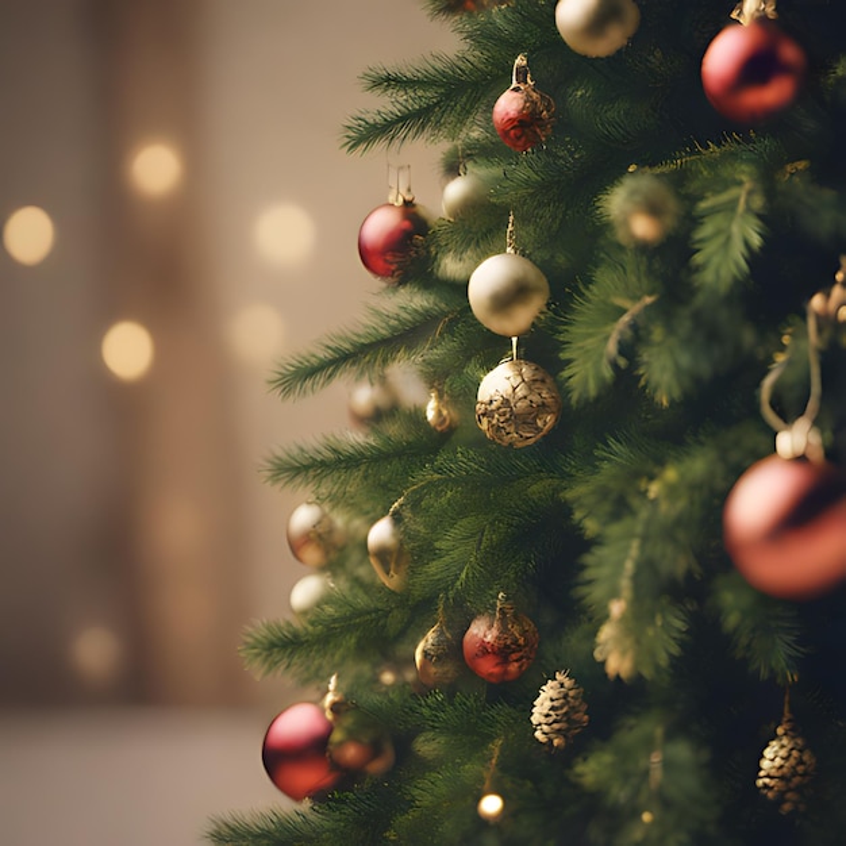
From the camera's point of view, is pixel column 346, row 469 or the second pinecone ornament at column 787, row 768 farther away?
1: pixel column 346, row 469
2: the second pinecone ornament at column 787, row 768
1
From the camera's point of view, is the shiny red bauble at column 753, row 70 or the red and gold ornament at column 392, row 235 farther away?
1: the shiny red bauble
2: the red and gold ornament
2
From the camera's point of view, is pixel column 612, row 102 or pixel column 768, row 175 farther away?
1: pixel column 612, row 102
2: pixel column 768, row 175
1
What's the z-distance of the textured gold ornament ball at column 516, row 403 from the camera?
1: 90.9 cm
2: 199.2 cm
1
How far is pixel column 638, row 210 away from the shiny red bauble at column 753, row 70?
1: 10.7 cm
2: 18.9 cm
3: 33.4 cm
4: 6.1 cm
1
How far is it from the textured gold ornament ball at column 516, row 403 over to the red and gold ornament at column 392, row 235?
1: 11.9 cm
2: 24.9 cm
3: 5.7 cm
2
